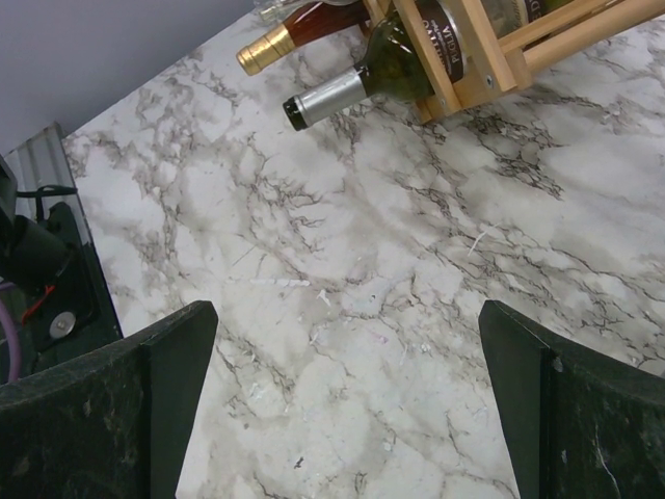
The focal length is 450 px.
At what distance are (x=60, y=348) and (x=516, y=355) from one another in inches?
18.47

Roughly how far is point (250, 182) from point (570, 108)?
0.321 m

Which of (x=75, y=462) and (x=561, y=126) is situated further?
(x=561, y=126)

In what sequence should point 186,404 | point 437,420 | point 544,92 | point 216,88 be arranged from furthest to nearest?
point 216,88
point 544,92
point 437,420
point 186,404

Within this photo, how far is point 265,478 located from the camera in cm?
32.2

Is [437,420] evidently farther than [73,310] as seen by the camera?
No

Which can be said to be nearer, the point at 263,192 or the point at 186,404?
the point at 186,404

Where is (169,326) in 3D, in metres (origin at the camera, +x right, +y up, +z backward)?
(-0.042, -0.020, -0.120)

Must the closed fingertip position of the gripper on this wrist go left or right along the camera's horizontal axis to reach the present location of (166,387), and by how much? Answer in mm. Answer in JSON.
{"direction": "left", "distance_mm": 47}

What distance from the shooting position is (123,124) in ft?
2.084

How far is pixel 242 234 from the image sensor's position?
0.452 metres

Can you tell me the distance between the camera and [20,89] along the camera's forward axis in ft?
2.121

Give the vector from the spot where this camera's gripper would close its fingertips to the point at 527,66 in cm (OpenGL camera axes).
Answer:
(9.2, 11.2, -7.0)

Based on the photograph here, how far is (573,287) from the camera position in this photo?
1.025ft

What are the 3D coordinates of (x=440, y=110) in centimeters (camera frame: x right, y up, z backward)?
(9.6, 12.3, -39.4)

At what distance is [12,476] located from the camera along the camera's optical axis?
0.220ft

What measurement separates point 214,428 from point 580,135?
38.8cm

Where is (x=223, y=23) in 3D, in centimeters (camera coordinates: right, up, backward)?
(-16.6, 34.8, -70.6)

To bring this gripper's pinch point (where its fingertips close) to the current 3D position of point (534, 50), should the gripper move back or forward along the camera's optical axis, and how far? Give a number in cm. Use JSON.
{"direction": "forward", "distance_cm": 7.2}

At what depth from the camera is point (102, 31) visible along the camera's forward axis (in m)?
0.643

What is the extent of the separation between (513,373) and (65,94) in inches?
29.60

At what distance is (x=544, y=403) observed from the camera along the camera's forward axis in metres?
0.094

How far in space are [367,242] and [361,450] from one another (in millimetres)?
169

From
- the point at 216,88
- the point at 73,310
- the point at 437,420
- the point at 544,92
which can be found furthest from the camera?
the point at 216,88

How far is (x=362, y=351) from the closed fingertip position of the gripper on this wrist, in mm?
206

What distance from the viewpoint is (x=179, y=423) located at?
122 mm

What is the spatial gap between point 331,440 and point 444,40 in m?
0.310
